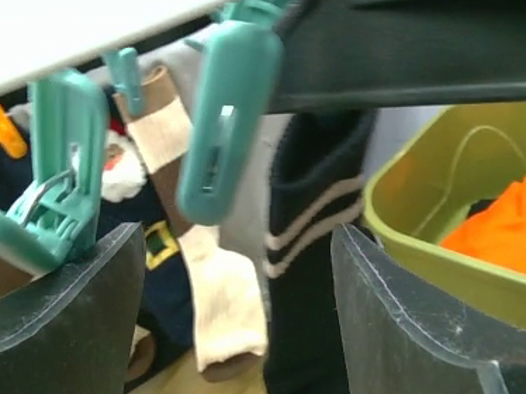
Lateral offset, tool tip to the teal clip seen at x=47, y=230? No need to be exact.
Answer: left by 4 centimeters
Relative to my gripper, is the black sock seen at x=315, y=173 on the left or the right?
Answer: right
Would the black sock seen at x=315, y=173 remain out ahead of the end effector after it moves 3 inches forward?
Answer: no
